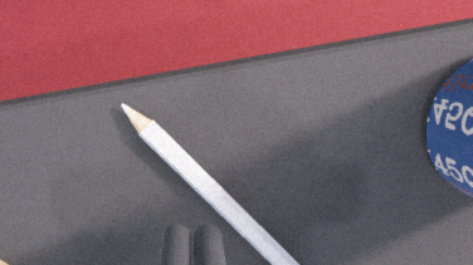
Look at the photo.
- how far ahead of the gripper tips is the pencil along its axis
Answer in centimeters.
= 2.4
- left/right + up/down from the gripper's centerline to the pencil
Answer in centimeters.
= right: 1.3; up: 0.6
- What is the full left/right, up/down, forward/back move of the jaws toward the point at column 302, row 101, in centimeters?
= right: 4.8; up: 4.8; forward: 3.5
